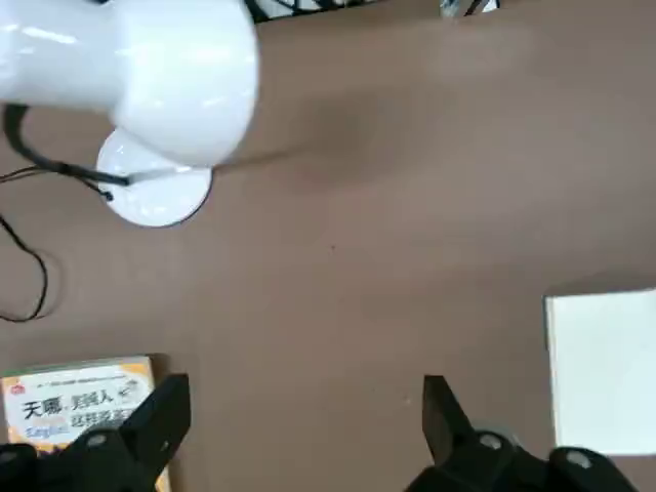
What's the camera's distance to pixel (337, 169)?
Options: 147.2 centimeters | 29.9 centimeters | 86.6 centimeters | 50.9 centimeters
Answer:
50.9 centimeters
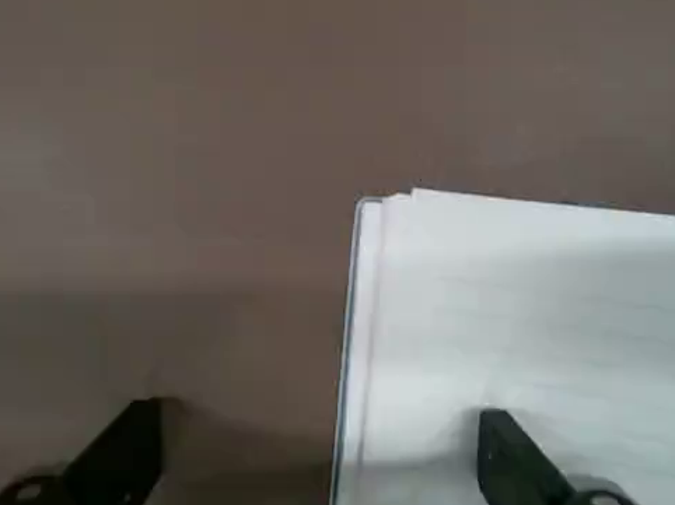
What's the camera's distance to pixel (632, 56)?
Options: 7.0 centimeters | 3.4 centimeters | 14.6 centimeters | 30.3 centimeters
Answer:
14.6 centimeters
